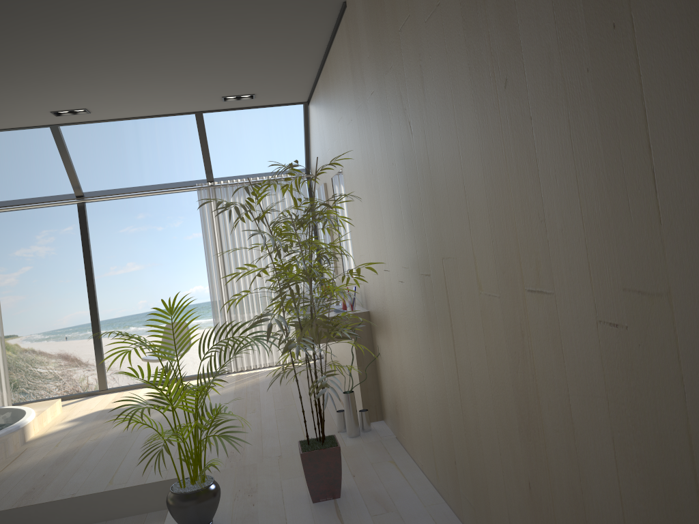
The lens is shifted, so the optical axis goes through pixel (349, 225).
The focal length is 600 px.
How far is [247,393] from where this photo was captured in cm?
560

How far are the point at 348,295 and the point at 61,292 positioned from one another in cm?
1444

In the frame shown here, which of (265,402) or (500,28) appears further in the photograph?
(265,402)

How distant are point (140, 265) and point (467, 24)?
15.6 meters

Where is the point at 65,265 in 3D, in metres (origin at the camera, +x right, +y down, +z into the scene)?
(-7.29, 1.01, 15.53)

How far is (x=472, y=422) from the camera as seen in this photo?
235cm

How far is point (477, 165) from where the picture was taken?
1.98 m

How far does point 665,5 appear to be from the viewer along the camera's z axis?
3.45 ft

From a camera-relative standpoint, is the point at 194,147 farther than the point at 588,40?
Yes

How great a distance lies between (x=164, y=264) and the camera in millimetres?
16421

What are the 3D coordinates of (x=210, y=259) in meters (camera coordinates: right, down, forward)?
(-1.50, 0.37, 6.52)

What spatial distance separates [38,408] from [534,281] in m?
5.32

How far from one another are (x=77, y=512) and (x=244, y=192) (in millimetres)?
3737

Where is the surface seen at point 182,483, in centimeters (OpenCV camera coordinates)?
(-82, 127, 297)

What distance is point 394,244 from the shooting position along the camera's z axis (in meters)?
3.25

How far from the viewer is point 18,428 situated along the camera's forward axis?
485 cm

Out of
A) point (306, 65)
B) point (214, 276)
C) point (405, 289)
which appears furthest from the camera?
point (214, 276)

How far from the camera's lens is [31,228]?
15.2 meters

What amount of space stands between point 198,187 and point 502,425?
5086 mm

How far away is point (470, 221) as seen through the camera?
6.89 ft

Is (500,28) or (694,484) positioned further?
(500,28)

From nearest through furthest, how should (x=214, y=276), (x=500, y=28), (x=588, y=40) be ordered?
1. (x=588, y=40)
2. (x=500, y=28)
3. (x=214, y=276)

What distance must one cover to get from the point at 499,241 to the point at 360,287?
2.67m
